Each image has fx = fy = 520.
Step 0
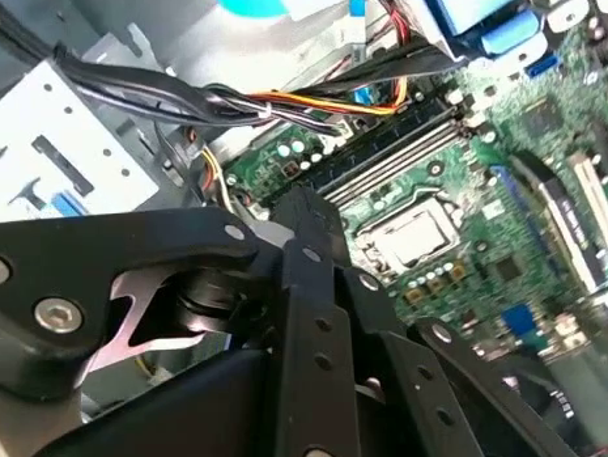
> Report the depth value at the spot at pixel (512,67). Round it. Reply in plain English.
The spot at pixel (512,67) has a depth from the camera of 0.19 metres.
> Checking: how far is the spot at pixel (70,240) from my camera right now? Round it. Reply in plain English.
The camera depth at the spot at pixel (70,240) is 0.09 metres.
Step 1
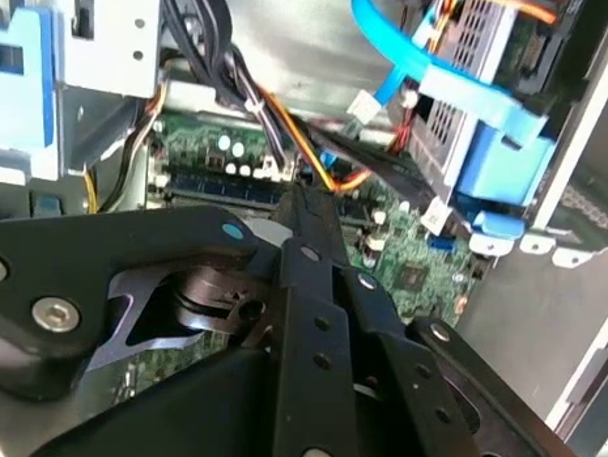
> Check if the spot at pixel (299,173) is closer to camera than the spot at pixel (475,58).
Nope.
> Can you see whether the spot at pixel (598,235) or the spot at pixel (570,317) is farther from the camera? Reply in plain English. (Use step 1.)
Between the spot at pixel (598,235) and the spot at pixel (570,317), the more distant from the lens is the spot at pixel (570,317).
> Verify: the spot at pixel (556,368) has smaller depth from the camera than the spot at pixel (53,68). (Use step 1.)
Nope.
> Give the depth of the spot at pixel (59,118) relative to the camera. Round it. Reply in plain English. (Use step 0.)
The distance between the camera and the spot at pixel (59,118) comes out to 0.19 metres.
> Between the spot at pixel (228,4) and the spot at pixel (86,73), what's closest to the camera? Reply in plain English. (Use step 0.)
Of the spot at pixel (228,4) and the spot at pixel (86,73), nearest the camera position is the spot at pixel (228,4).
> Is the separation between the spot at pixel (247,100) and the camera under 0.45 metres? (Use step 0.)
Yep.
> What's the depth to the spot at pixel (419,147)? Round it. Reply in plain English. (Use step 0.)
Looking through the camera, the spot at pixel (419,147) is about 0.34 metres away.
